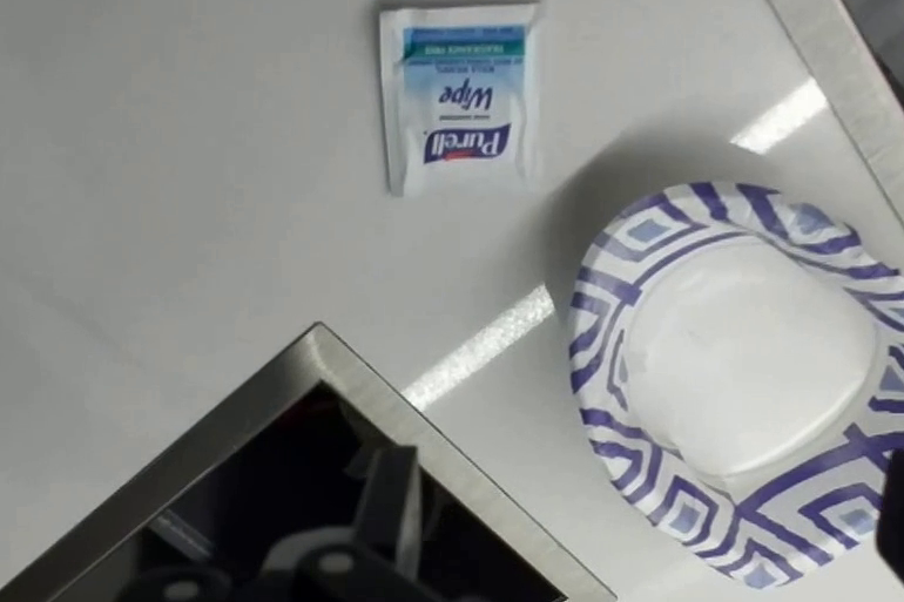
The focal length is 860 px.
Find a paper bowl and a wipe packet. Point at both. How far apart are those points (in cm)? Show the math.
Paper bowl: pixel (749, 359), depth: about 33.2 cm
Wipe packet: pixel (466, 94), depth: about 27.5 cm
Offset in the image plane: about 13.6 cm
Depth offset = 33.2 - 27.5 = 5.7 cm
Total distance = sqrt(offset in the image plane^2 + depth offset^2) = sqrt(13.6^2 + 5.7^2) = 14.7 cm
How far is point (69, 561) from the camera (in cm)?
36.7
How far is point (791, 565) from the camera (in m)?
0.338
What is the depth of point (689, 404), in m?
0.340
